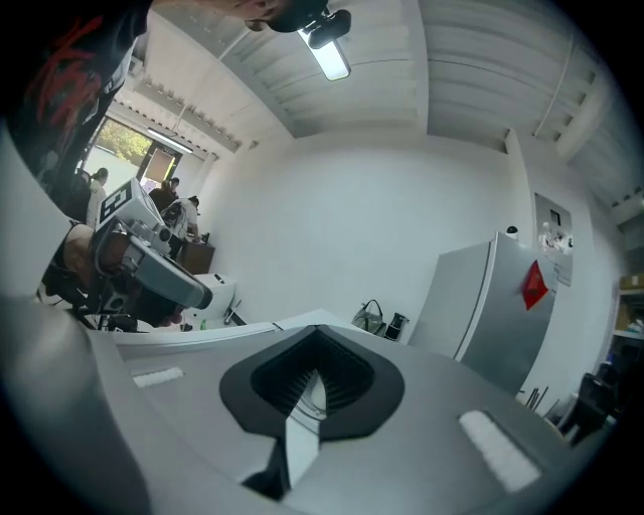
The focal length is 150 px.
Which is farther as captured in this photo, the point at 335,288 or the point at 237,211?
the point at 237,211

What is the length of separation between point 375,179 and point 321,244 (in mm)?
796

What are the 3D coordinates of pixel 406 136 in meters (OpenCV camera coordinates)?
(0.908, -1.238, 1.276)

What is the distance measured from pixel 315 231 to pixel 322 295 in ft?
1.918

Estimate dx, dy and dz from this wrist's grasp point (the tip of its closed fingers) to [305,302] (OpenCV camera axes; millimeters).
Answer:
(-137, 403, 1208)

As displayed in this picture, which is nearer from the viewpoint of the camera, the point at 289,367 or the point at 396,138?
the point at 289,367

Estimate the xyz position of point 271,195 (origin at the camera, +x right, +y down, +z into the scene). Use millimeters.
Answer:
(-632, -701, 1796)

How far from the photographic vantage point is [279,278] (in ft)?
4.894

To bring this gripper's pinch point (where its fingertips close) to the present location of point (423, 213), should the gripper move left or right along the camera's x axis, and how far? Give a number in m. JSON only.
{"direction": "right", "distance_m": 0.816}

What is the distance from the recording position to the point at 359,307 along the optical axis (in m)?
1.109

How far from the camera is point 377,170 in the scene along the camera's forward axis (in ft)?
4.286

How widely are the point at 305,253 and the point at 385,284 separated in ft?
2.475

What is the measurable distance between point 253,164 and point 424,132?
2.435m

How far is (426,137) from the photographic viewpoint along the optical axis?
46.64 inches

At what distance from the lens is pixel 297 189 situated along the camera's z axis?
5.382 feet

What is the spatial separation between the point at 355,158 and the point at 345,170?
187mm

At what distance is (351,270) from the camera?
1203 millimetres

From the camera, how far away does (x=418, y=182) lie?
1.127m

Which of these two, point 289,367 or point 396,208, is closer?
point 289,367

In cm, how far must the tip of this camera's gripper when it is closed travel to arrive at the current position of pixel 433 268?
117.5

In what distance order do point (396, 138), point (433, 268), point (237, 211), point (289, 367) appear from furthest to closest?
point (237, 211), point (396, 138), point (433, 268), point (289, 367)

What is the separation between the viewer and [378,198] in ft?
4.070

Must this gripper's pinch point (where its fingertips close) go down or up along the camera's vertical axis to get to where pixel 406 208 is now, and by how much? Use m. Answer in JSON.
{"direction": "up", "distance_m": 0.402}

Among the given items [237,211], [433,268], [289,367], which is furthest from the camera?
[237,211]

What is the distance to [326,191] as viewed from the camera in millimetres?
1473

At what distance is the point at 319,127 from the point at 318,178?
3.548ft

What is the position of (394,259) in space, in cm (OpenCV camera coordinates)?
(55.5, 5.8, 108.2)
